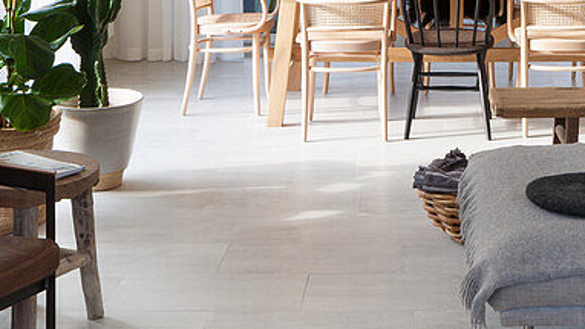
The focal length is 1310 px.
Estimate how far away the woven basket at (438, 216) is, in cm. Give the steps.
Edge pixels: (434, 192), (458, 244)
Physical size ≈ 20.0 cm
Apparent size = √((458 − 434)² + (244 − 192)²) = 57 px
Depth = focal length × physical size / apparent size = 1310 × 20.0 / 57 = 459.6 cm
